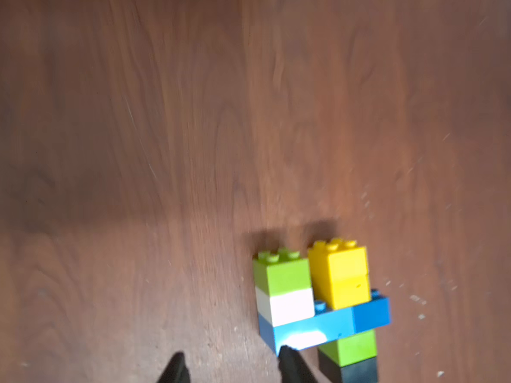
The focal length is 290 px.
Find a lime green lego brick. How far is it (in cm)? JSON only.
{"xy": [349, 350], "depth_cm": 20.2}
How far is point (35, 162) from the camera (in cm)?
18.7
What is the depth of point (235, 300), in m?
0.220
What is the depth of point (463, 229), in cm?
27.8
